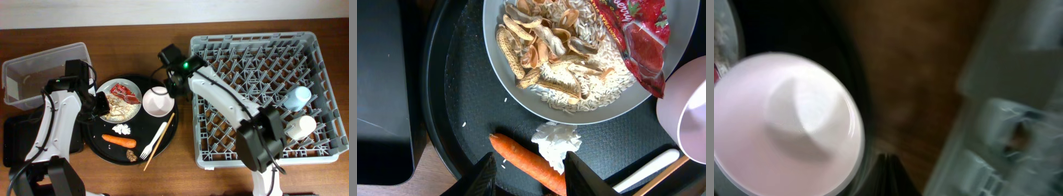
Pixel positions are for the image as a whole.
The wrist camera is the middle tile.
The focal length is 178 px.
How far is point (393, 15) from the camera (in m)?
0.155
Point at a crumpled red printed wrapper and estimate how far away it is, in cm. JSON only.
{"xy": [641, 32], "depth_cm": 15.4}
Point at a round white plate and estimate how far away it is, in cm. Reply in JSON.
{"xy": [641, 97], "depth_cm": 18.3}
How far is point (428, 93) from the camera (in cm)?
16.5
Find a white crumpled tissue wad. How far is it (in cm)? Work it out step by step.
Position in the image: (558, 142)
Opposite edges: (544, 157), (567, 124)
Span in the image = √((567 − 544)² + (157 − 124)²) = 40 px
True span ≈ 4.2 cm
Distance = focal length × true span / span in the image = 178 × 4.2 / 40 = 18.7 cm
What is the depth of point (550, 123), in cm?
18.8
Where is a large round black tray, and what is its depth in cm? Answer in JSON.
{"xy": [466, 109], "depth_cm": 19.1}
